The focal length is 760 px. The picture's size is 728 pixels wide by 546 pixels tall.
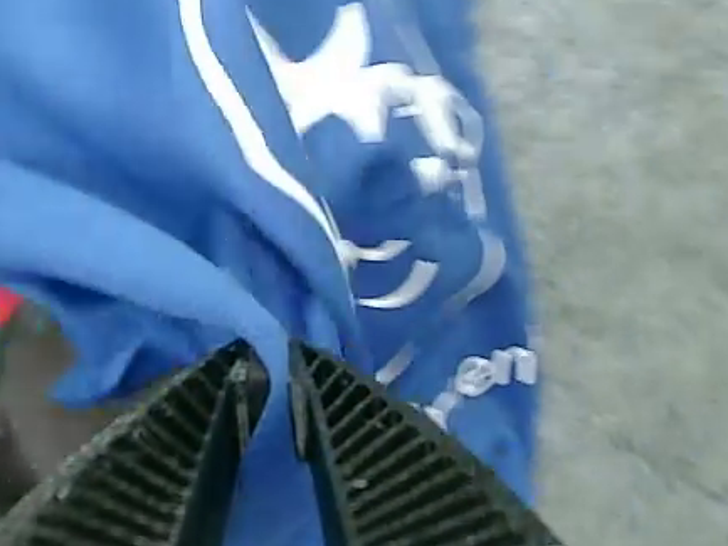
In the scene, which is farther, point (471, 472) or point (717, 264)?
point (717, 264)

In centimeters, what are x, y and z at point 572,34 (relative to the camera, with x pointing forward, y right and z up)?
(26.9, 7.3, 8.4)

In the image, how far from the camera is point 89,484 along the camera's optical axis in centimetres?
9.2

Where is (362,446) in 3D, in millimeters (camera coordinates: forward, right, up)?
(103, 0, -23)

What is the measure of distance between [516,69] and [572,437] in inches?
5.14

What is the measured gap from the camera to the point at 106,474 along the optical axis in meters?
0.093

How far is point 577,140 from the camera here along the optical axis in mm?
272

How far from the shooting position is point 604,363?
0.917 feet

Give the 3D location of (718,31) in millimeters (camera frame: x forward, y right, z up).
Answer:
(277, 126, 86)

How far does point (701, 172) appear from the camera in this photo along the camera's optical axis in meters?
0.279

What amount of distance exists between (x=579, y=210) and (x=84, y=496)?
0.219m

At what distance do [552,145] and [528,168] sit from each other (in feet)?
0.039

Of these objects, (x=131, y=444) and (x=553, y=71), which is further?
(x=553, y=71)

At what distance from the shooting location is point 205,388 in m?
0.116

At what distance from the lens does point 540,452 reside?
0.276 metres

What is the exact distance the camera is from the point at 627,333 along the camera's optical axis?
11.01 inches

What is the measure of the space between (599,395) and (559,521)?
0.046 metres

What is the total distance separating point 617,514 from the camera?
0.923ft

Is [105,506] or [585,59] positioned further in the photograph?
[585,59]

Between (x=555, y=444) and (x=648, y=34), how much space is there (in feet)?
0.485

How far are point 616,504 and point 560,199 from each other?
0.359 ft
